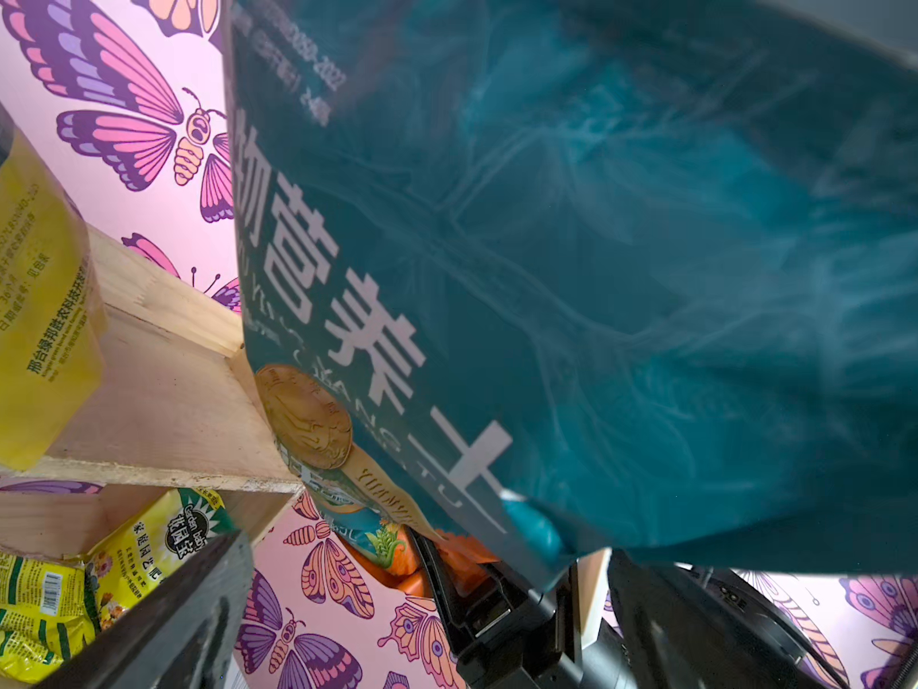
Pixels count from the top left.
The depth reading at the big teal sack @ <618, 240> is 2.2 in.
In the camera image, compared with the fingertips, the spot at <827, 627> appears lower.
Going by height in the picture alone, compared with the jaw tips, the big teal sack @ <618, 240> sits higher.
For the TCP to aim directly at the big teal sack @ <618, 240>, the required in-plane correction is 1.1 in right and 2.9 in up.
